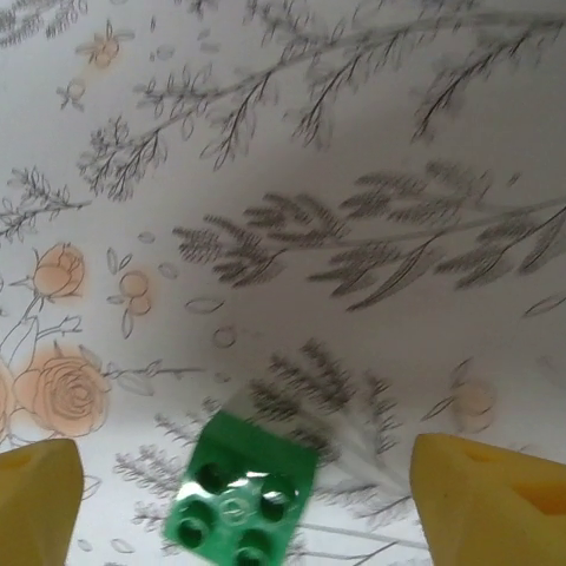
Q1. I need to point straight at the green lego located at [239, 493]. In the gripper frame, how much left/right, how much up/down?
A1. left by 0.2 cm, down by 2.3 cm

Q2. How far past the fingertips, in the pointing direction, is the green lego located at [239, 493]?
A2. about 1.1 cm

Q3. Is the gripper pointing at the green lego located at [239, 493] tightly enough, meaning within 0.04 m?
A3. yes

